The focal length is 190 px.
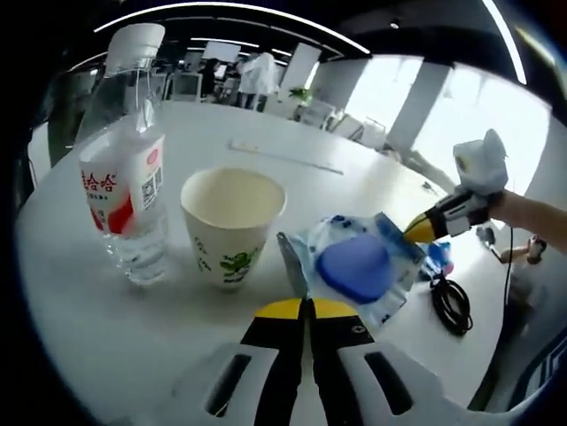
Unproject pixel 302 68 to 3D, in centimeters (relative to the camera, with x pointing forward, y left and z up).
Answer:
(409.3, -6.1, 424.7)

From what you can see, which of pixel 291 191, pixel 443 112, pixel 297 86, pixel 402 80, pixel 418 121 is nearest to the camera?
pixel 291 191

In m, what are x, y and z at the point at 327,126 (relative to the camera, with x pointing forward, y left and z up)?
(3.006, -0.477, 1.614)

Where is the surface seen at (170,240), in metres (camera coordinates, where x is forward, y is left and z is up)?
(0.154, 0.130, -0.022)

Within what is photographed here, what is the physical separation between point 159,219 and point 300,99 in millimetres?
3541

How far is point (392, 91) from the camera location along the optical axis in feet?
8.490

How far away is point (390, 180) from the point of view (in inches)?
25.13

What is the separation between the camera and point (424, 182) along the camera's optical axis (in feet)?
3.316

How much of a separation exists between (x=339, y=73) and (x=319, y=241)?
562.9 centimetres

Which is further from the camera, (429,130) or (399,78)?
(399,78)

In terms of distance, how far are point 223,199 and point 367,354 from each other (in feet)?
0.454

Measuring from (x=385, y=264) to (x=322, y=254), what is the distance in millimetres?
89

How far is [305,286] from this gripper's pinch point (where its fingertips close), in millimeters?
11

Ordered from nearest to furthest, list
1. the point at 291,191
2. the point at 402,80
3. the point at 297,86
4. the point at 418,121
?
the point at 291,191, the point at 418,121, the point at 402,80, the point at 297,86

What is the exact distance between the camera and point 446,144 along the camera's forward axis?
176.3 centimetres

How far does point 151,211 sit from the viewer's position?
8.3 cm

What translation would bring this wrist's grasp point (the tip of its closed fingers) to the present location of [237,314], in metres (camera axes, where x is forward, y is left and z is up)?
(0.005, 0.047, -0.027)

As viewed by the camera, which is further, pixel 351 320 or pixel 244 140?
pixel 244 140

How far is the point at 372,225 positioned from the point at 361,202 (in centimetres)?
12.9

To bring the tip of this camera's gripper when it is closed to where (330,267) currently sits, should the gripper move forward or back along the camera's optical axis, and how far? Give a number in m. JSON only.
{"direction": "forward", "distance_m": 0.037}

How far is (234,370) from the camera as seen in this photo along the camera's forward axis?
1.79 inches

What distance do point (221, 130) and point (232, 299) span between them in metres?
0.464

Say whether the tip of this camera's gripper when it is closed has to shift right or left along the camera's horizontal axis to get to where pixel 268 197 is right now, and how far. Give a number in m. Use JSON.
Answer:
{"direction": "left", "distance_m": 0.022}

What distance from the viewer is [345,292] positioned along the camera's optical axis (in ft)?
0.499

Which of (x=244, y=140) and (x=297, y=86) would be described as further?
(x=297, y=86)

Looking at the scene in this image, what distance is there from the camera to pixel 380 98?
285.0cm

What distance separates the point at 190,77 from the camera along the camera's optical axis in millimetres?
1554
